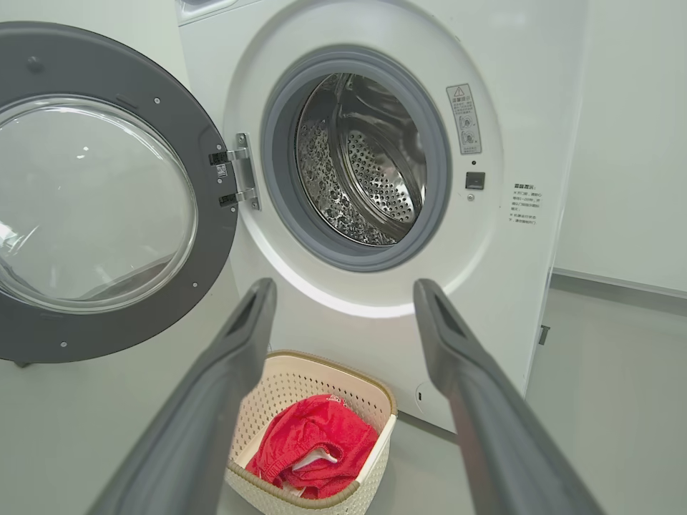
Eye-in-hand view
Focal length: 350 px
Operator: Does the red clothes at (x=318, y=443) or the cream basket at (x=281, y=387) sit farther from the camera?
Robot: cream basket
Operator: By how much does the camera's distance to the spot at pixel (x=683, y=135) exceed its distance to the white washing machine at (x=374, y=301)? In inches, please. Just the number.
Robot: 5.4
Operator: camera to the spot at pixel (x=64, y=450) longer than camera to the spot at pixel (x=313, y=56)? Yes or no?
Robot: Yes.
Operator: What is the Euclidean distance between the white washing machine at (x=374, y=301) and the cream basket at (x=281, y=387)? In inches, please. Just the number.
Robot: 9.8
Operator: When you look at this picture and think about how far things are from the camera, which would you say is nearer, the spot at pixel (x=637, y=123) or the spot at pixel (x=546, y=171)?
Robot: spot at pixel (x=546, y=171)
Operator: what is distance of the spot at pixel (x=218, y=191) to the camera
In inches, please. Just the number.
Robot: 22.4
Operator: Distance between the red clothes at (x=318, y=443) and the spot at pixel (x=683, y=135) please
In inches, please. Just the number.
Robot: 36.6
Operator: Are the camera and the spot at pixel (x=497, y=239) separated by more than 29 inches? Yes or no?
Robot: No.
